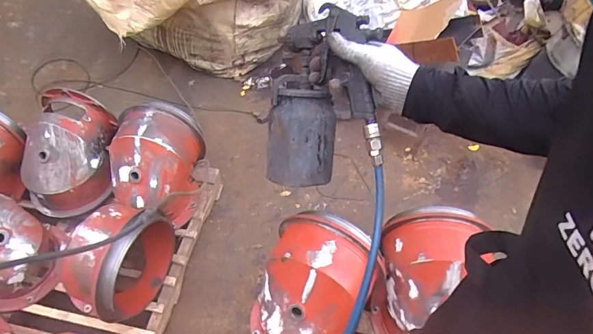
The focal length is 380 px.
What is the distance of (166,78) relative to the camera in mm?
2142

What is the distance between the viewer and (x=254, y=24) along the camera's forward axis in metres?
1.861

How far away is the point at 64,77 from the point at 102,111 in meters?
0.986

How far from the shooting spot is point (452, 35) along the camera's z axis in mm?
1513

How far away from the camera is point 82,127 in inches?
53.77

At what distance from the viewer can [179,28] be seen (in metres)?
1.876

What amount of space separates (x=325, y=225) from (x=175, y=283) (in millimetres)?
627

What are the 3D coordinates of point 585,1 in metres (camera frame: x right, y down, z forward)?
(1.191, -0.689, 1.686)

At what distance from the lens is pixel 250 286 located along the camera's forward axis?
4.833 feet

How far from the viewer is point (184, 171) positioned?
4.667 feet

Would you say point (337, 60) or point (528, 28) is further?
point (528, 28)

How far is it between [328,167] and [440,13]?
1197 millimetres

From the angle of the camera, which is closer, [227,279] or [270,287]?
[270,287]

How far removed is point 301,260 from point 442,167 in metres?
1.060

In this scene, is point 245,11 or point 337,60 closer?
point 337,60

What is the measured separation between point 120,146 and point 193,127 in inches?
10.42

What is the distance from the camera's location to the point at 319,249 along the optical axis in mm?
1089

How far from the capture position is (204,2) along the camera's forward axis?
163.9 centimetres

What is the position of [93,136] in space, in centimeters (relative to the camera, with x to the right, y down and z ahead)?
(-78.1, -11.6, 141.3)

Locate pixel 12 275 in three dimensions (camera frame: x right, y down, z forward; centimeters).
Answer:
(-91.7, 35.0, 117.5)

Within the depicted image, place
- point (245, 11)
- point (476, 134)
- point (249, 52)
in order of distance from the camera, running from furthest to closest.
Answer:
point (249, 52) → point (245, 11) → point (476, 134)

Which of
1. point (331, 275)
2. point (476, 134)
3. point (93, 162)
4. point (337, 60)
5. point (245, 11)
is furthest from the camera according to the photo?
point (245, 11)

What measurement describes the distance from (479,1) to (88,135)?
6.997 ft
